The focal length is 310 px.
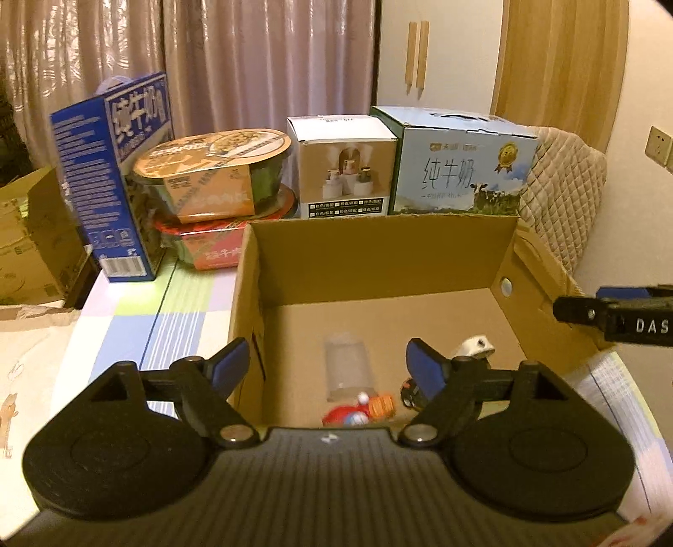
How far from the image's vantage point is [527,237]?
1.080 feet

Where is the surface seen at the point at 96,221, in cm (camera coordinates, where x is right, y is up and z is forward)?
(-31.8, 6.2, 34.0)

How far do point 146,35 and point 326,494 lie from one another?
4.885 feet

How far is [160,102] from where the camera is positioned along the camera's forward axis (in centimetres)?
40.7

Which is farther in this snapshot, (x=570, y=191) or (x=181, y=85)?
(x=181, y=85)

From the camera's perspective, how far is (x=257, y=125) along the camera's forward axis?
1.256 meters

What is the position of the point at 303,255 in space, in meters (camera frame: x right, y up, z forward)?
(-0.029, 0.013, 0.346)

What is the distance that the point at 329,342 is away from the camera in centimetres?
36.0

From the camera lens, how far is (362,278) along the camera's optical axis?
383mm

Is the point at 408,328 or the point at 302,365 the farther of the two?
the point at 408,328

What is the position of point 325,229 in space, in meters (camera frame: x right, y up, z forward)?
(-0.004, 0.039, 0.328)

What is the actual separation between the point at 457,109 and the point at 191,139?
0.618 metres

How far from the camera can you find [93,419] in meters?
0.051

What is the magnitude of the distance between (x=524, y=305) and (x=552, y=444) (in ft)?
1.179

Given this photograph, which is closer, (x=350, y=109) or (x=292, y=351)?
(x=292, y=351)

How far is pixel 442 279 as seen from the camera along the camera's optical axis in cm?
40.1

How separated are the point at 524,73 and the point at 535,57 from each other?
2.09 inches

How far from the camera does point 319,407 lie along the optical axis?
11.75 inches

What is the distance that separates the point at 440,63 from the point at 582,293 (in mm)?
724

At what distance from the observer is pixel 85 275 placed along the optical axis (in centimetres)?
95.1

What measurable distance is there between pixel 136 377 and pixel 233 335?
13.1cm

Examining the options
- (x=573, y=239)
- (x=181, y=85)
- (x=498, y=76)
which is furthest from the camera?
(x=181, y=85)

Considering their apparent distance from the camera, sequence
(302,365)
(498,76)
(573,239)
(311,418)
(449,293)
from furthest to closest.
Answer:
(573,239)
(498,76)
(449,293)
(302,365)
(311,418)
